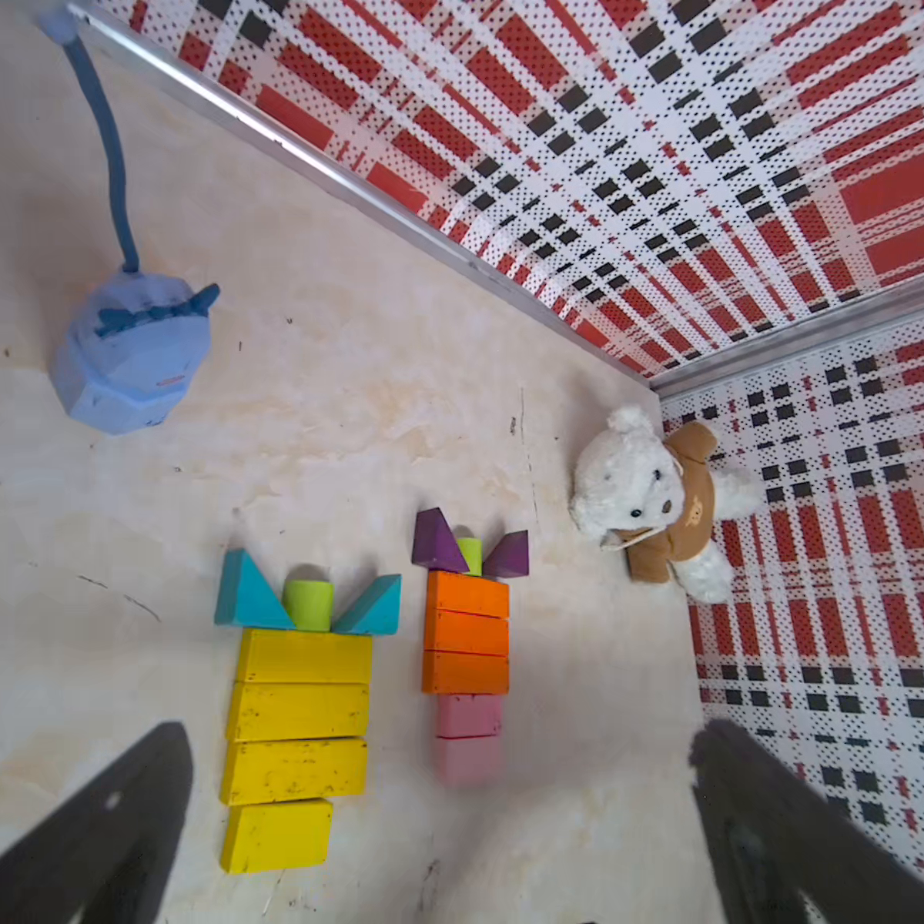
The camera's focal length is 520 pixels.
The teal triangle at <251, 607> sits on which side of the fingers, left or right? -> Left
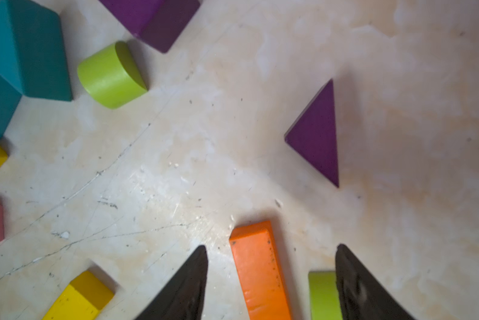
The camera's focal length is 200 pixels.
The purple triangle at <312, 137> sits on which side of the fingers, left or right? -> Right
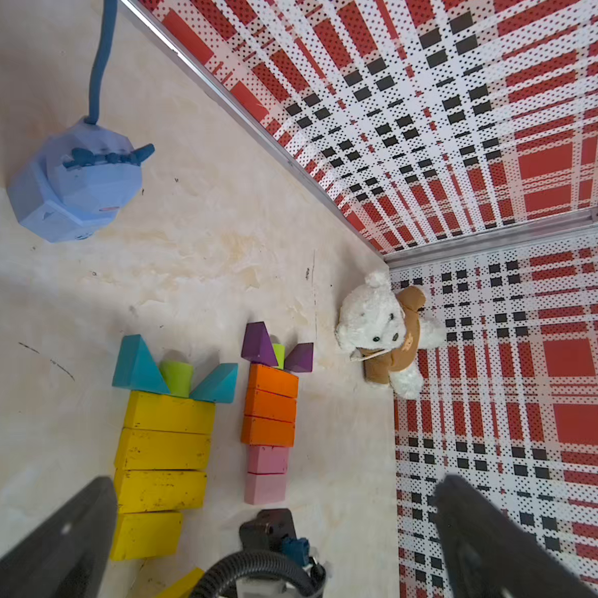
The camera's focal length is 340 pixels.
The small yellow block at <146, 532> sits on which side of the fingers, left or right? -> Left
